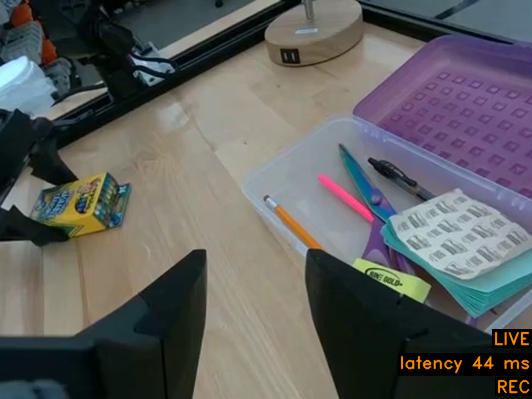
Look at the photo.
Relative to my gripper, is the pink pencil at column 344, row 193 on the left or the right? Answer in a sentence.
I'm going with right.
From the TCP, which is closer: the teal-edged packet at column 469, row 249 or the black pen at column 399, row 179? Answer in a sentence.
It's the teal-edged packet that's closer.
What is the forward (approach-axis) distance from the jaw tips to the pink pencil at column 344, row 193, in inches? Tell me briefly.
8.1 inches from the fingertips.
